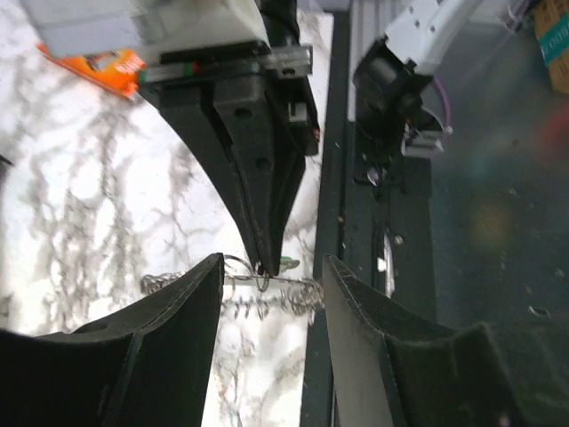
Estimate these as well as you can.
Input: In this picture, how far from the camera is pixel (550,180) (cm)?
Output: approx. 51.7 cm
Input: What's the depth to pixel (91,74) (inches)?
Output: approx. 21.4 in
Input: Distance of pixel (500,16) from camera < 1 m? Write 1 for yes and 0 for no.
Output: 1
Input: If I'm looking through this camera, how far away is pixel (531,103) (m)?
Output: approx. 0.569 m
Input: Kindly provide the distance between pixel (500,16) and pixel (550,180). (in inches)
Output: approx. 13.2 in
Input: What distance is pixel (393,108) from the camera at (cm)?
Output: approx. 42.7 cm
